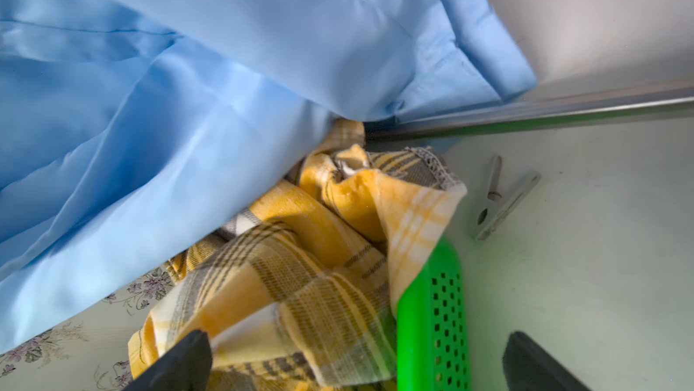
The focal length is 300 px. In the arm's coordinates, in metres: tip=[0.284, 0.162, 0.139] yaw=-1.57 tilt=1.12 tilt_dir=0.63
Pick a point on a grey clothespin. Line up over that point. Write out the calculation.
Grey clothespin: at (497, 206)
Going straight down, the gripper lands at: (529, 327)
Offset right in the picture ≈ -0.006 m
Offset up in the picture ≈ 0.069 m
Picture right, in the arm's axes = (cos(yaw), sin(yaw)) = (cos(-1.57), sin(-1.57)) = (0.001, -1.000)
Picture up, in the arm's axes = (-sin(yaw), cos(yaw)) = (1.000, 0.001)
Move = offset right × picture right + offset up × picture up = -0.006 × (0.001, -1.000) + 0.069 × (1.000, 0.001) = (0.069, 0.006) m
New position = tip + move = (0.284, 0.162) + (0.069, 0.006) = (0.353, 0.168) m
Length of the move = √(0.069² + 0.006²) = 0.069 m
Lined up before moving (within 0.02 m)? 0.069 ≥ 0.02, so no
